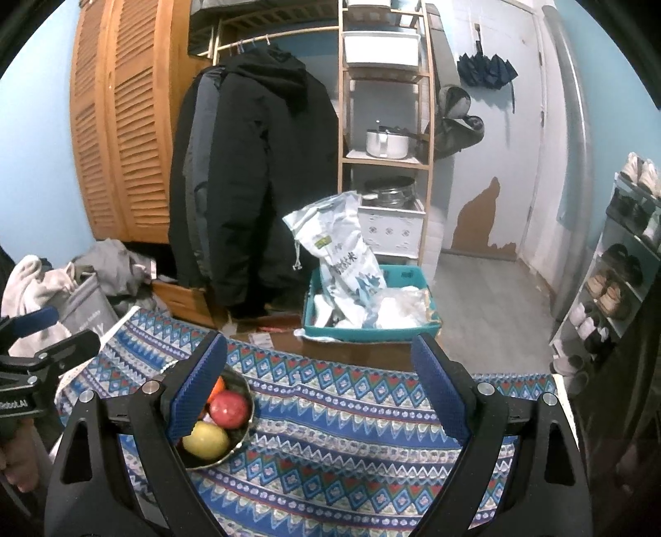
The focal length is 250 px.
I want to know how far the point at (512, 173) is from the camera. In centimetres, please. around 122.3 centimetres
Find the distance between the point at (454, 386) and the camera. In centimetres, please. around 7.1 centimetres
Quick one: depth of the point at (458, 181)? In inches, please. around 53.8 inches
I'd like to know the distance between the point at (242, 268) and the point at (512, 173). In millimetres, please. around 1674 millimetres
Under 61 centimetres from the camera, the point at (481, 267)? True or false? false
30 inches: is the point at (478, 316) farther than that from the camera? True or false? true
